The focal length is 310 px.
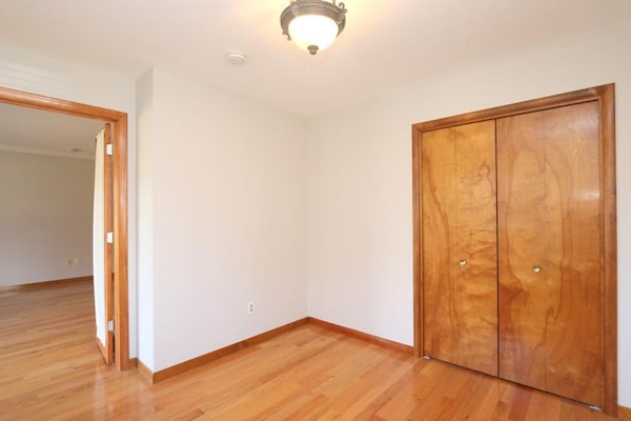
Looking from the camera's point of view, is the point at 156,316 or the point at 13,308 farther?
the point at 13,308

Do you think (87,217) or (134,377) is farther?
(87,217)

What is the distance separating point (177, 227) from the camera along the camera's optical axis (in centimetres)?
252

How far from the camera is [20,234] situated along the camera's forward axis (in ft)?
17.9

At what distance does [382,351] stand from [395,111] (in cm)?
229

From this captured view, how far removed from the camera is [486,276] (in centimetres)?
245

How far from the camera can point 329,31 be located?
152cm

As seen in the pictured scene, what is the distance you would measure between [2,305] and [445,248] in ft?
19.7

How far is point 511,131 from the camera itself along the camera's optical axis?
2.35 metres

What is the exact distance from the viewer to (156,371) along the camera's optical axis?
2370 millimetres

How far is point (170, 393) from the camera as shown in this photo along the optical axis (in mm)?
2229

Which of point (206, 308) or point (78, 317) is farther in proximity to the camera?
point (78, 317)

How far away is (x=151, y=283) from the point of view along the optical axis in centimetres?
240

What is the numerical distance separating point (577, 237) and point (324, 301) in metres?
2.39

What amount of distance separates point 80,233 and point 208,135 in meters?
5.14

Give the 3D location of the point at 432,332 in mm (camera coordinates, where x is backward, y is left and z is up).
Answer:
(-2732, -1048, -1087)

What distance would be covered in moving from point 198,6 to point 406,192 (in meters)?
2.11

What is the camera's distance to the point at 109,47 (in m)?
2.14

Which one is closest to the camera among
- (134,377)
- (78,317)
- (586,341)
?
(586,341)

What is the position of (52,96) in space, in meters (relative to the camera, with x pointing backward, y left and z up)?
(-2.26, 1.93, 0.84)

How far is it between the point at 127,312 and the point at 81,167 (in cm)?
496

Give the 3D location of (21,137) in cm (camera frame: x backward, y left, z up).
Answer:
(-466, 446, 111)

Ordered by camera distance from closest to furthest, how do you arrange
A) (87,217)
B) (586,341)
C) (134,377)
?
(586,341) < (134,377) < (87,217)
